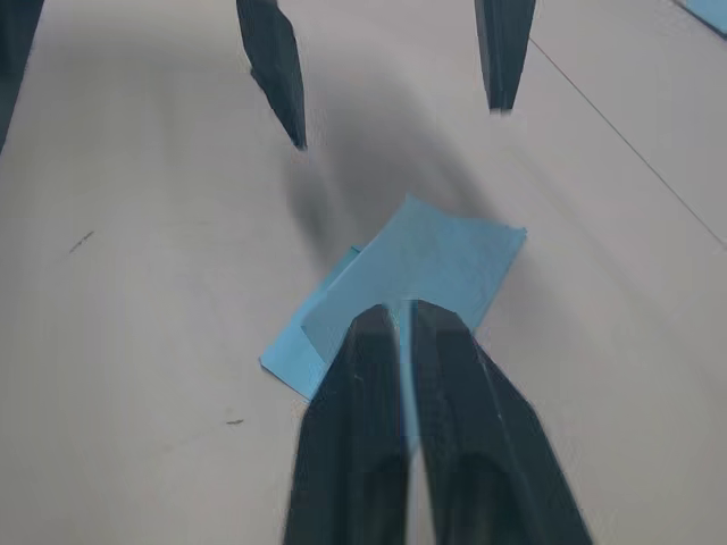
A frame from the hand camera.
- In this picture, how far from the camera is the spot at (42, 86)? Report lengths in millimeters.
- ~238 millimeters.
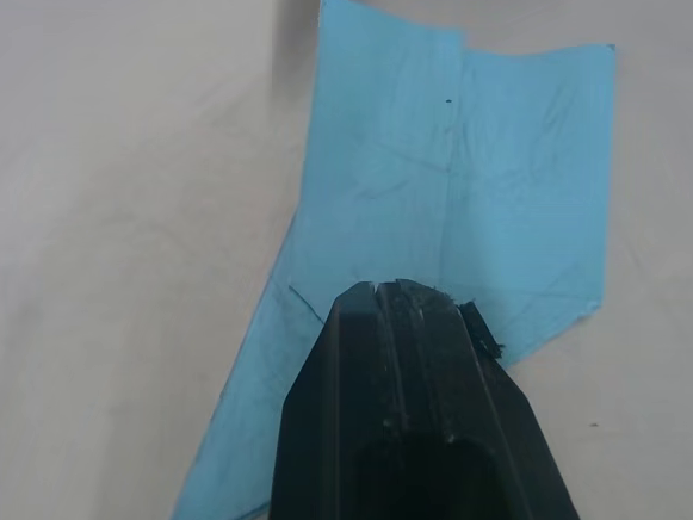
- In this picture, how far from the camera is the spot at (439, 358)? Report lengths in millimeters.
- ~64 millimeters.
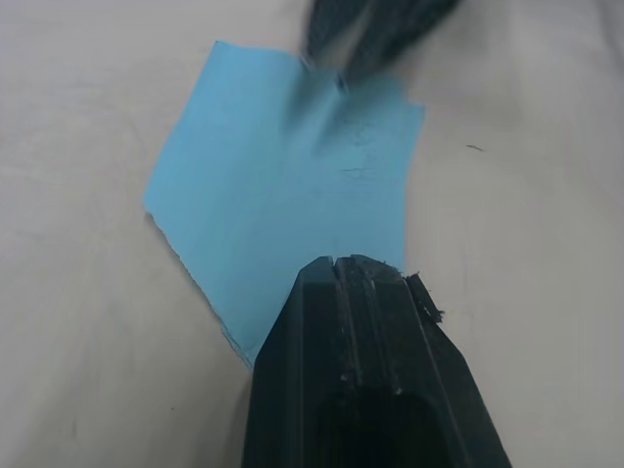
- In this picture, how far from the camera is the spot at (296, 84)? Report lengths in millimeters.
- ~132 millimeters.
